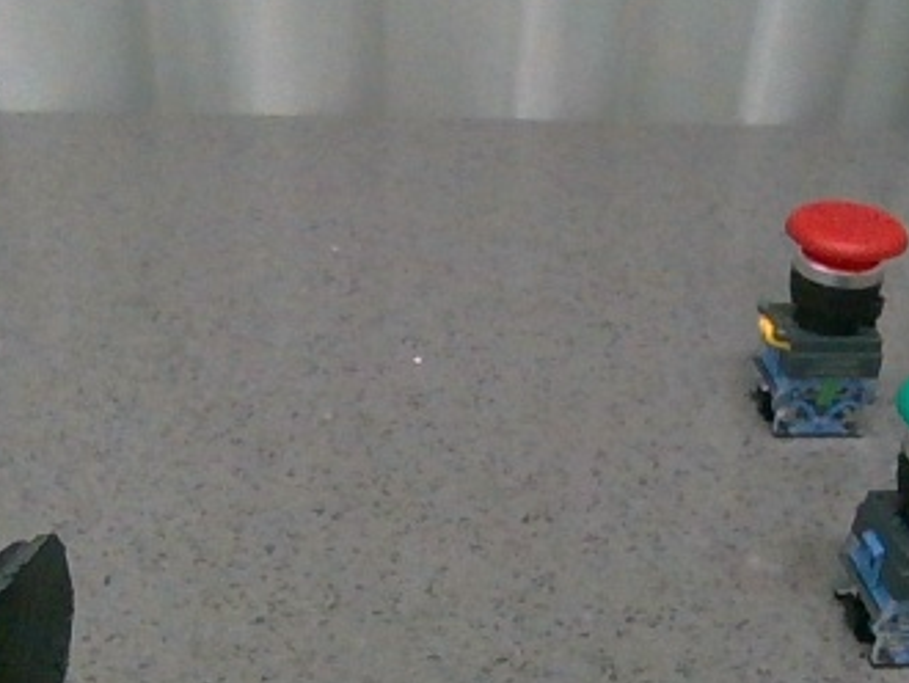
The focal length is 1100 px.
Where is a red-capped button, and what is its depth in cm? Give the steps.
Location: (841, 232)
Edges: (786, 220), (904, 250)
Apparent size = sqrt((904 - 786)^2 + (250 - 220)^2) = 122 px
Physical size: about 3.8 cm
Distance from the camera = focal length * physical size / apparent size = 1100 * 3.8 / 122 = 34.3 cm
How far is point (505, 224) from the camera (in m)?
0.55
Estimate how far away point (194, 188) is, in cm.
58.8
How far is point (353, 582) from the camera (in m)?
0.32
